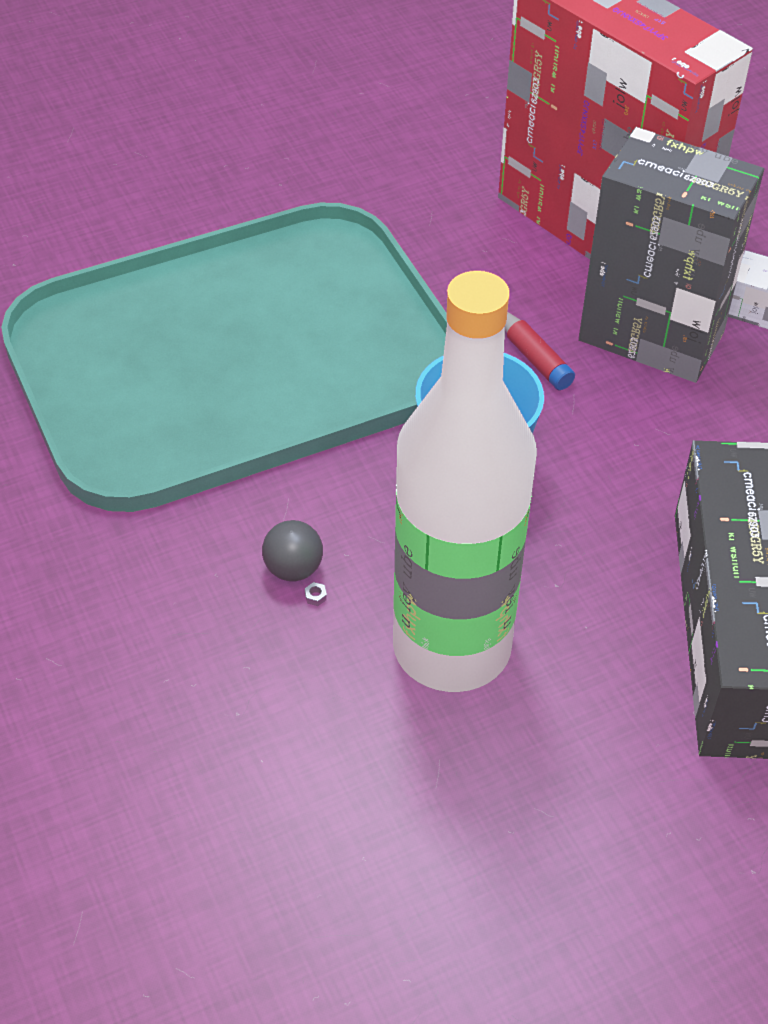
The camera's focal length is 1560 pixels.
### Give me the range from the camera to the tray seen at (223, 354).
Estimated at 45.2 inches.

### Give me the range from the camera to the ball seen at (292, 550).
Estimated at 39.1 inches.

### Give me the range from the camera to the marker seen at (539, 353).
Estimated at 44.6 inches.

